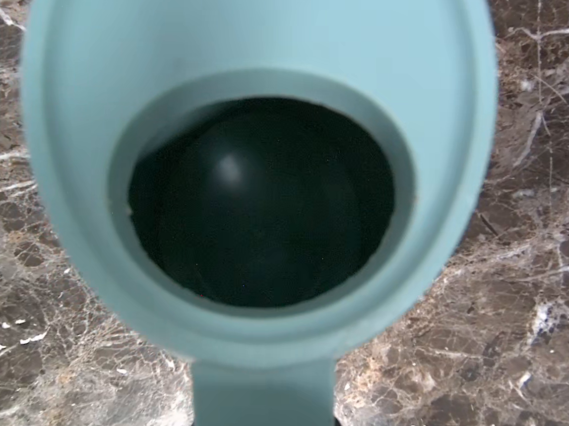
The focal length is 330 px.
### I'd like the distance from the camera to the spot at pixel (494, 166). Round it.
24 cm

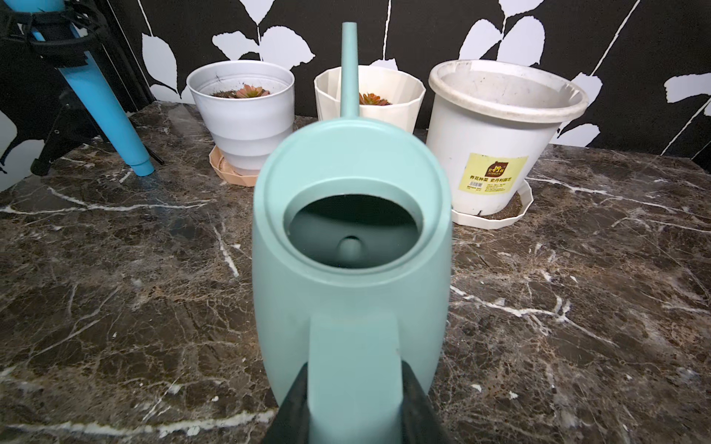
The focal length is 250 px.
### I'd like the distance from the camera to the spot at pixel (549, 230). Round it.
34 cm

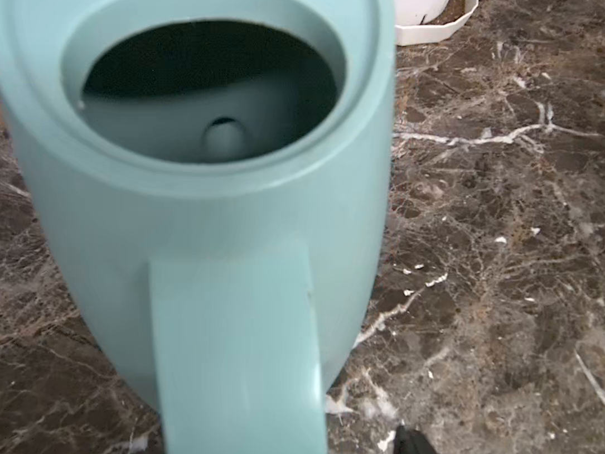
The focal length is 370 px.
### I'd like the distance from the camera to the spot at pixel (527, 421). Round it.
20 cm

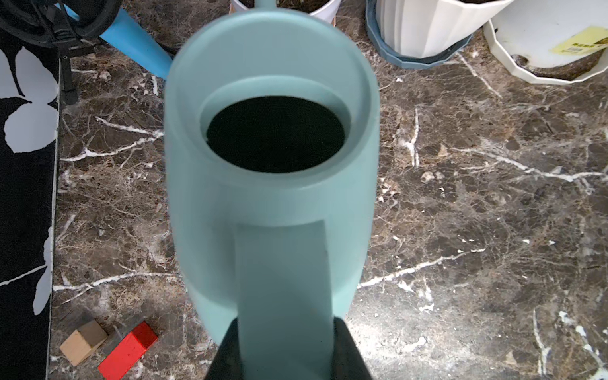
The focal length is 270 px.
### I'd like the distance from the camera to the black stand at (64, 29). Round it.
18 cm

